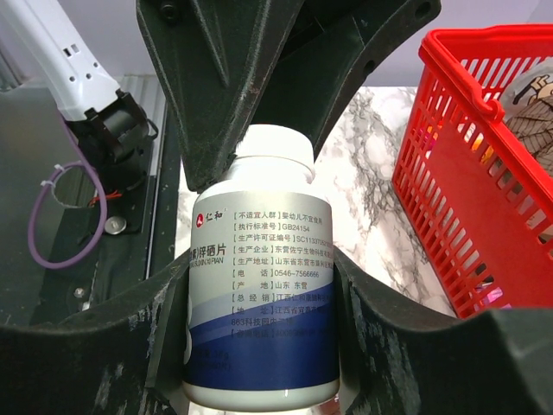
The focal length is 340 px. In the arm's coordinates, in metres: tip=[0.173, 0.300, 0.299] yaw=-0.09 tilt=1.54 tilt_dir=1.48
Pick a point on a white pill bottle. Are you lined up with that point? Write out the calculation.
White pill bottle: pixel (262, 336)
Where the gripper would land if it went straight down: (247, 386)
Gap right in the image ≈ -0.003 m
Gap up in the image ≈ -0.047 m, ignoring height (the point only appears above the landing spot because of the viewpoint)
Image right, in the arm's axes = (cos(yaw), sin(yaw)) = (cos(-0.09), sin(-0.09)) = (0.996, -0.090)
Image up, in the arm's axes = (-sin(yaw), cos(yaw)) = (0.090, 0.996)
Move = gap right × image right + gap up × image up = -0.003 × (0.996, -0.090) + (-0.047) × (0.090, 0.996) = (-0.007, -0.047) m
Target = tip + move = (0.173, 0.300) + (-0.007, -0.047) = (0.166, 0.253) m
Distance to move = √((-0.007)² + (-0.047)²) = 0.048 m
Lined up (within 0.02 m)? 0.048 ≥ 0.02, so no
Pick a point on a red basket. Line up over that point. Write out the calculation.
Red basket: pixel (475, 194)
Where the gripper would land if it went straight down: (247, 386)
Gap right in the image ≈ 0.229 m
Gap up in the image ≈ 0.154 m
Image right, in the arm's axes = (cos(yaw), sin(yaw)) = (cos(-0.09), sin(-0.09)) = (0.996, -0.090)
Image up, in the arm's axes = (-sin(yaw), cos(yaw)) = (0.090, 0.996)
Move = gap right × image right + gap up × image up = 0.229 × (0.996, -0.090) + 0.154 × (0.090, 0.996) = (0.242, 0.133) m
Target = tip + move = (0.173, 0.300) + (0.242, 0.133) = (0.415, 0.433) m
Distance to move = √(0.242² + 0.133²) = 0.276 m
Lined up to begin with (within 0.02 m)? 0.276 ≥ 0.02, so no
